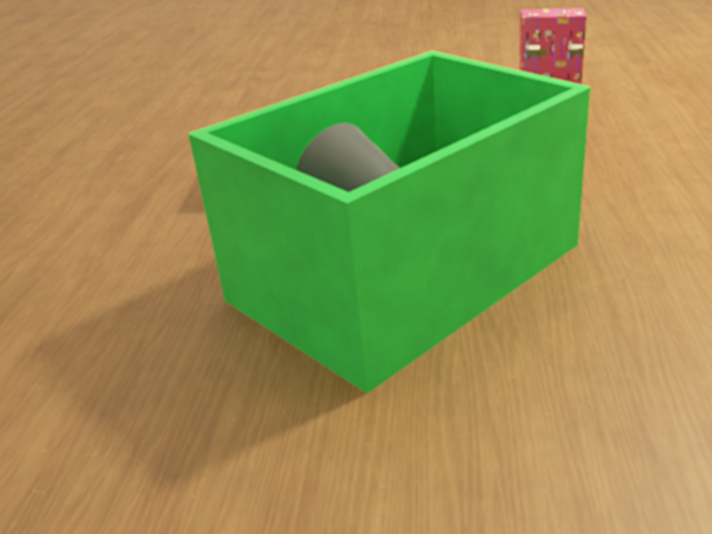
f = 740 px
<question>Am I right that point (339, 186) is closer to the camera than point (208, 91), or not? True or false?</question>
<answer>true</answer>
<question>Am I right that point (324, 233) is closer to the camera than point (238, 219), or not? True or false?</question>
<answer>true</answer>
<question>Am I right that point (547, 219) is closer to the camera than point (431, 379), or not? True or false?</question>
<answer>false</answer>
